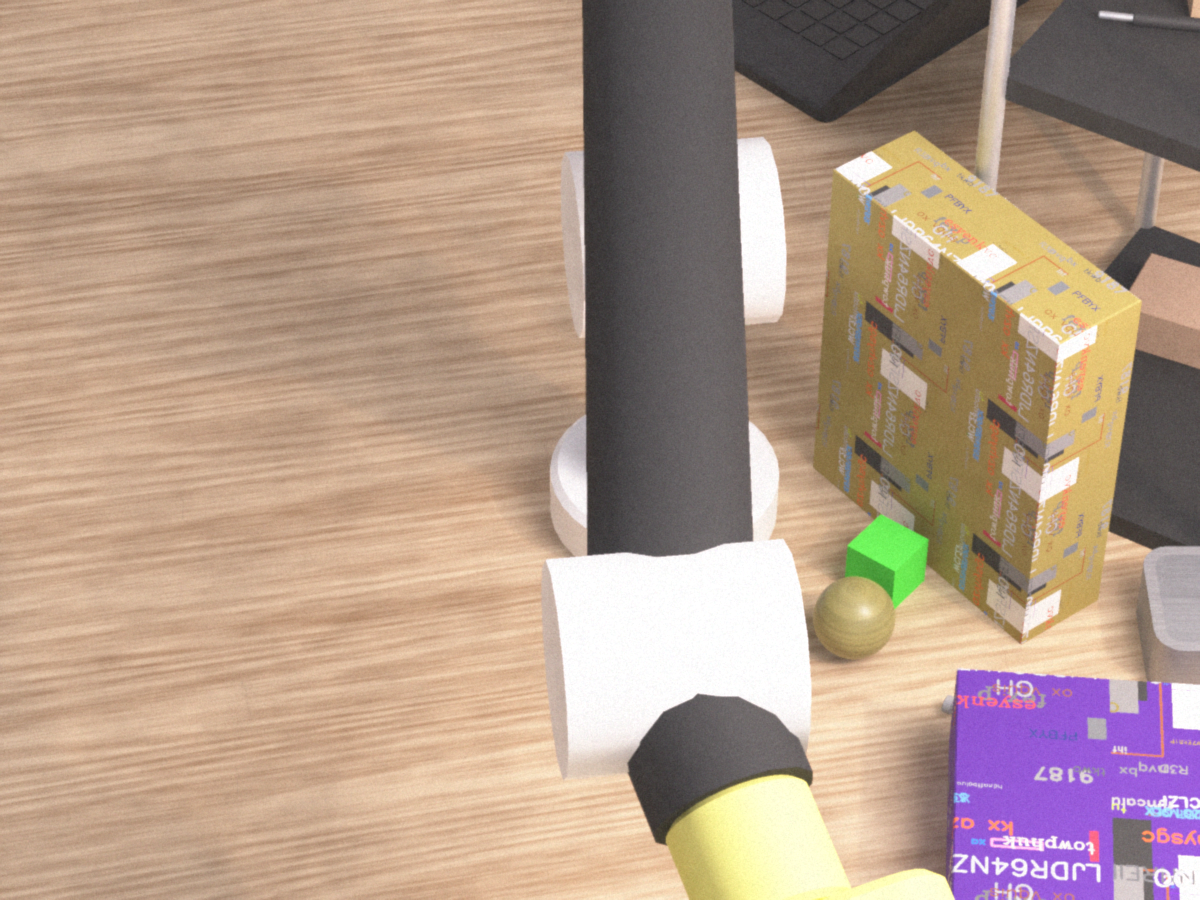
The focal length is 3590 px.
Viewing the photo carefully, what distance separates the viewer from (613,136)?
1645 mm

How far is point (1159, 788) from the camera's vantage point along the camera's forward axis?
1.730 m

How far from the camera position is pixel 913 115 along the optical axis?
2.208 m

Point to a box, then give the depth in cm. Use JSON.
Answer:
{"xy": [972, 382], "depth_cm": 181.0}

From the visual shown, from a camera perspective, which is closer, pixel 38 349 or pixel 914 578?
pixel 914 578

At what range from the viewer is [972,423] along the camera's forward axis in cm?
182.5

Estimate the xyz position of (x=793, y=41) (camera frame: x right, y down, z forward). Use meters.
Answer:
(0.121, -0.255, 2.242)

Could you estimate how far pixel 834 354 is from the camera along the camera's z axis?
190.6 centimetres

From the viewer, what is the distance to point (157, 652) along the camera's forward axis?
186.7 cm

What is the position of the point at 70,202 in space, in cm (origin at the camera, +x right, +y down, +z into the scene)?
(-31.5, -14.7, 213.8)

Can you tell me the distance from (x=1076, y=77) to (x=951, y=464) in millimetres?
212

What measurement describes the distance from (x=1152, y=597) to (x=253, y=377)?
523 millimetres

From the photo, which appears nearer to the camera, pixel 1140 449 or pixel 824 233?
pixel 1140 449

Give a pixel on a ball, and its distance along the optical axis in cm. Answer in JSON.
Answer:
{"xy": [854, 617], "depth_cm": 183.9}

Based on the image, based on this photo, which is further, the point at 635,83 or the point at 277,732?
the point at 277,732

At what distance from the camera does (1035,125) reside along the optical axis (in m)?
2.201

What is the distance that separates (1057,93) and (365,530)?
0.444 meters

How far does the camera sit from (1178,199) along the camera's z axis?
215.0cm

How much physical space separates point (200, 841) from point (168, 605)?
0.545ft
